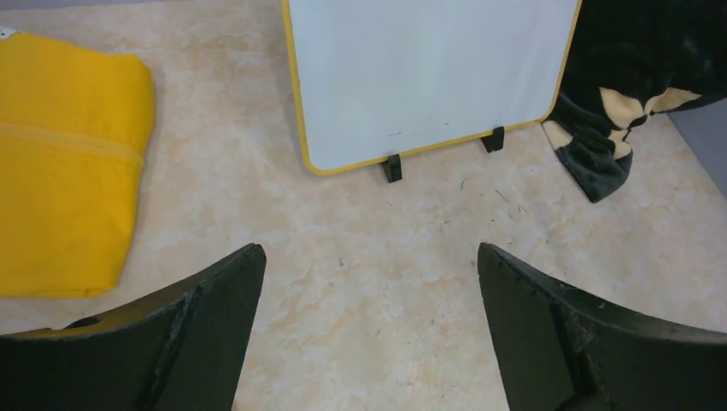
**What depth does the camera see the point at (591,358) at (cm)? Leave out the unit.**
7.0

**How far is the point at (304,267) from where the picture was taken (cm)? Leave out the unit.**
38.5

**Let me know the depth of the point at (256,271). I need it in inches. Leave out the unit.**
5.4

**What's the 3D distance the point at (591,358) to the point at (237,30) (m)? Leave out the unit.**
0.534

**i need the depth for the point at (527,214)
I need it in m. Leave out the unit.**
0.471

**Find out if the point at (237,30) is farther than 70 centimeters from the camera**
No

